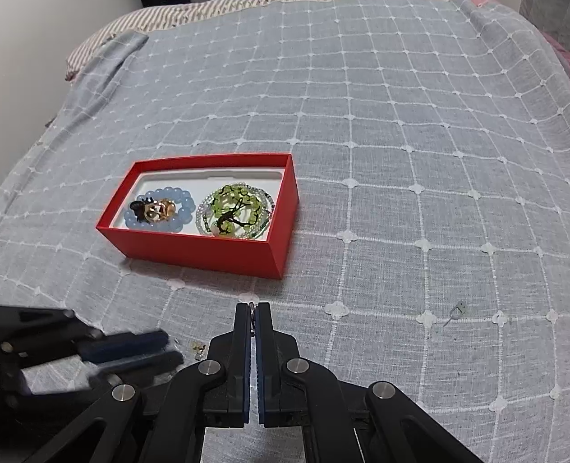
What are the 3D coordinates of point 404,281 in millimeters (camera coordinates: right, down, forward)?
(99, 39, 210)

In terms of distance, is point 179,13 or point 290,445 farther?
point 179,13

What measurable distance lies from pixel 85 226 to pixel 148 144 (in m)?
0.178

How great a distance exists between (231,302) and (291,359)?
0.152 meters

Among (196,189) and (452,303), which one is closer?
(452,303)

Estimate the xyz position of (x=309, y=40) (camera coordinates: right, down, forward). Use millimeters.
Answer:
(72, -466, 558)

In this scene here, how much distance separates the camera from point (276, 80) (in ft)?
1.607

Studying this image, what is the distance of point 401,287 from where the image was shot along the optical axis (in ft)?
0.679

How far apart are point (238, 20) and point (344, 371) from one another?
0.904 m

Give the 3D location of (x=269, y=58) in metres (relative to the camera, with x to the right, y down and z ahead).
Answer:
(-0.025, -0.412, 0.565)

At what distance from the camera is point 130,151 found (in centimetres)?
41.1

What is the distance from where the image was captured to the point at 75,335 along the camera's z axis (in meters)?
0.122

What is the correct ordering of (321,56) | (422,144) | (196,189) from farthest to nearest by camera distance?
(321,56)
(422,144)
(196,189)

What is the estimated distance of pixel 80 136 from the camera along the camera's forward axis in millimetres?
526

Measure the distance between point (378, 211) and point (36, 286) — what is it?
1.418ft

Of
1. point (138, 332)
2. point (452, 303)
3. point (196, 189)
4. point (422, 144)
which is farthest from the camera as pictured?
point (422, 144)

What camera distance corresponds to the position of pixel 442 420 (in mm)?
135

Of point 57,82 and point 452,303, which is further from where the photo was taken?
point 57,82

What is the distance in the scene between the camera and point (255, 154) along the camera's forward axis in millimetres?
243

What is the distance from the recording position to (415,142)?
31.8 centimetres

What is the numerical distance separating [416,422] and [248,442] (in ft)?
0.481

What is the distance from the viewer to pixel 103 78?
2.139 ft

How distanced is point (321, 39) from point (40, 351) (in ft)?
2.410
